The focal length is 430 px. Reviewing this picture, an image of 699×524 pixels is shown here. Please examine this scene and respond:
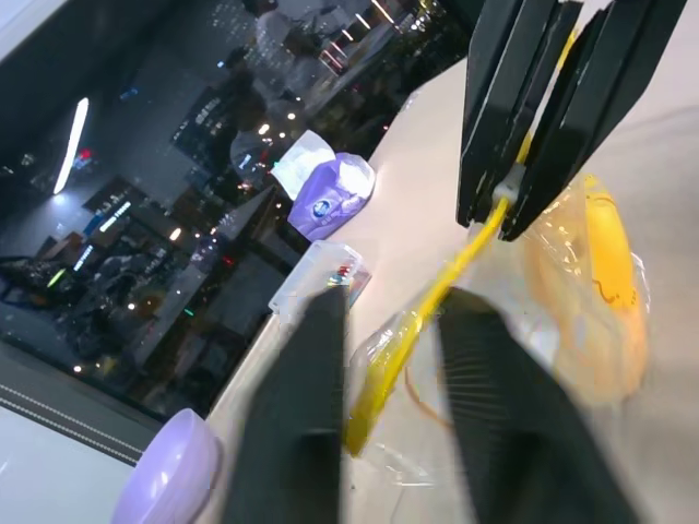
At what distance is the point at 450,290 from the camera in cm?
8.7

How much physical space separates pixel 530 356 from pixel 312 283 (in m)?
0.442

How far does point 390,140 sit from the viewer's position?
0.708m

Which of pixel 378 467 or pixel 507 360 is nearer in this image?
pixel 507 360

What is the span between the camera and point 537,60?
0.264 feet

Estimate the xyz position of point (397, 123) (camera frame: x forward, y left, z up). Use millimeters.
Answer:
(746, -84, 243)

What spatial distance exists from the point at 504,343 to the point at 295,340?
3.7 cm

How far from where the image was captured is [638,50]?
81 mm

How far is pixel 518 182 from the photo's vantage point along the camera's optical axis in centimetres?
9.2

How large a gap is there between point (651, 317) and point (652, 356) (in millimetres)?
20

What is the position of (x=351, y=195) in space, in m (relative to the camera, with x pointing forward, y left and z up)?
(0.595, -0.004, 0.094)

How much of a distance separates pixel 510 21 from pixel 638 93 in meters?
0.030

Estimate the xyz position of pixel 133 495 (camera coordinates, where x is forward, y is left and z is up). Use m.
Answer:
(0.405, 0.203, -0.219)

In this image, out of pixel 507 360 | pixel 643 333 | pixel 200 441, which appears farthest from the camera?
pixel 200 441

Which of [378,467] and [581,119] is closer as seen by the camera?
[581,119]

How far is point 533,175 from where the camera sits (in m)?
0.088

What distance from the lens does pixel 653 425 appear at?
0.168 meters

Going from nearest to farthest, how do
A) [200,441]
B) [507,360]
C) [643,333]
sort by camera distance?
1. [507,360]
2. [643,333]
3. [200,441]

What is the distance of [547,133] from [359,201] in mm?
515

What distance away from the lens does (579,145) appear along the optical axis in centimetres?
8.2

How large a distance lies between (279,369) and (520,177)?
6.4cm

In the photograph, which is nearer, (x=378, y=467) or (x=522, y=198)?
(x=522, y=198)

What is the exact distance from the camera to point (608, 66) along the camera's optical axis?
0.259 feet
